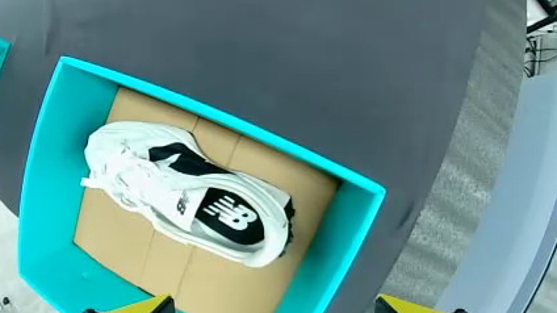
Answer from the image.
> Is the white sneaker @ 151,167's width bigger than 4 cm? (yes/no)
yes
